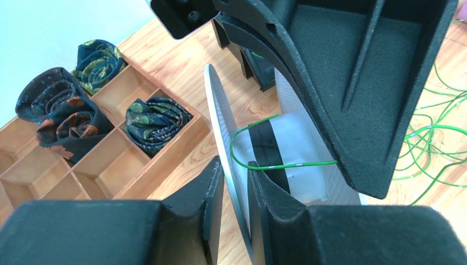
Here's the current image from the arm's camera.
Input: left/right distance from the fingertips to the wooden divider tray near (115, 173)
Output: I'd say 18.6 cm left.
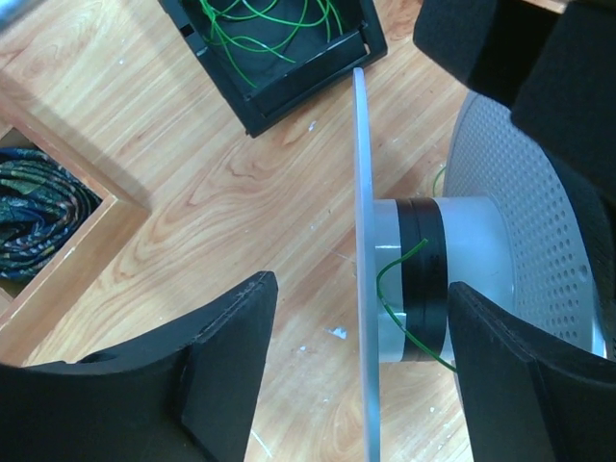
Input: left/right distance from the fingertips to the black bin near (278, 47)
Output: I'd say 7.2 cm left.
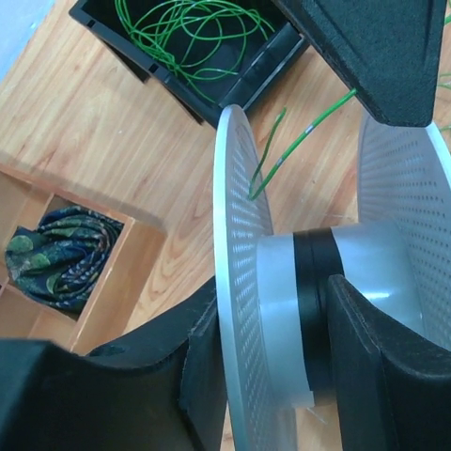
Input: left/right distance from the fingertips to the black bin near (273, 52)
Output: I'd say 1.3 cm left.
